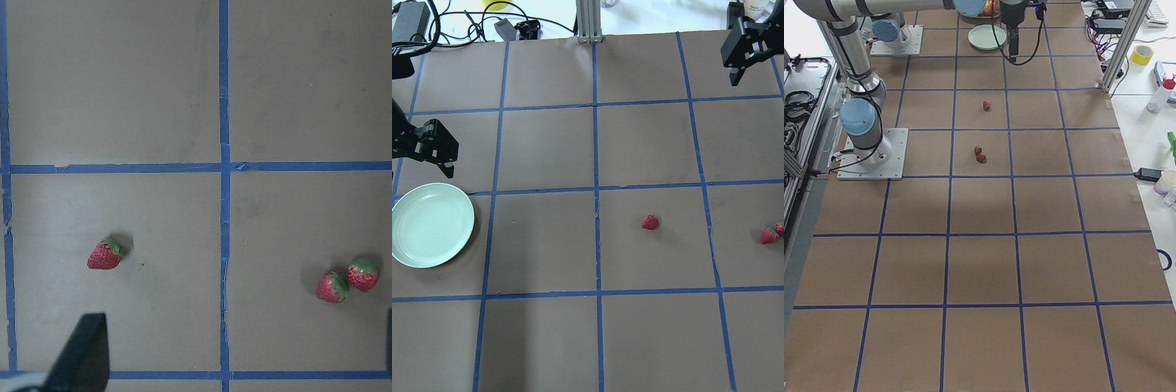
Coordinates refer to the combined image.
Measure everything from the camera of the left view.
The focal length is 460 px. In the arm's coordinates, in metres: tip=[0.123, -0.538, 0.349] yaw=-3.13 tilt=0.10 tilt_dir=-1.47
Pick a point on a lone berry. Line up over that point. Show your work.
Lone berry: pixel (107, 254)
Spot straight below the gripper: (227, 207)
Gap right in the picture ~ -0.130 m
Gap up in the picture ~ -0.044 m
Picture right, in the arm's axes = (cos(yaw), sin(yaw)) = (cos(-3.13), sin(-3.13)) = (-1.000, -0.012)
Picture up, in the arm's axes = (-sin(yaw), cos(yaw)) = (0.012, -1.000)
Move = gap right * picture right + gap up * picture up = -0.130 * (-1.000, -0.012) + (-0.044) * (0.012, -1.000) = (0.129, 0.046) m
Target = tip + move = (0.123, -0.538) + (0.129, 0.046) = (0.252, -0.492) m
Distance to move = sqrt(0.129**2 + 0.046**2) = 0.137 m
Lined up before moving (within 0.02 m)? 0.137 >= 0.02, so no
